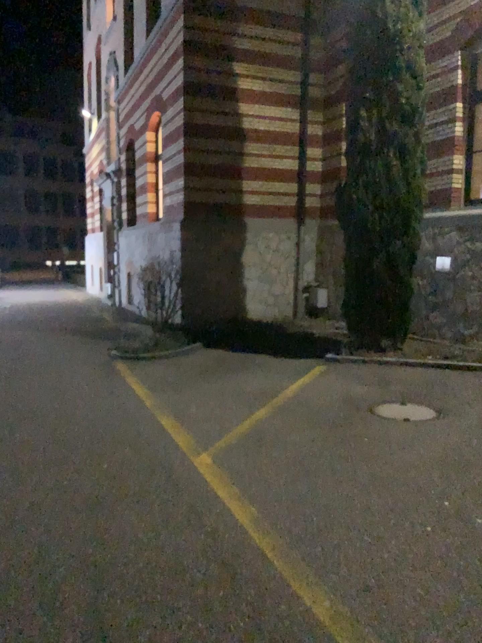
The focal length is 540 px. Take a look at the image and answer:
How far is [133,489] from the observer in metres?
3.66

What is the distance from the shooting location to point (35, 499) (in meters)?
3.53

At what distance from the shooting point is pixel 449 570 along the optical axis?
263 cm

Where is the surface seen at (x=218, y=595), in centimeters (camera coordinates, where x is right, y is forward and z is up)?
(-10, 249, -129)

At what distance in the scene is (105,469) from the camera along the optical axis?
4012 mm

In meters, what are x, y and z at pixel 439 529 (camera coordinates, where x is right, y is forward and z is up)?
(1.11, 3.01, -1.20)

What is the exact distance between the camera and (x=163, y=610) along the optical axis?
2.39m

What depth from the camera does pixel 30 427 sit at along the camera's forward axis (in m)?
4.91

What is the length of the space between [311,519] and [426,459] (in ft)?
4.33

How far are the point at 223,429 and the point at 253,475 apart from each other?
3.31ft

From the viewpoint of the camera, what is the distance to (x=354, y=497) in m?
3.43

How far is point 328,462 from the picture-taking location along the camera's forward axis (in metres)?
4.04

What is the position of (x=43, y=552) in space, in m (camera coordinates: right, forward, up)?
(-1.06, 2.90, -1.28)

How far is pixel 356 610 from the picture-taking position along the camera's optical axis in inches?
92.4

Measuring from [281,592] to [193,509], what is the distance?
96 cm
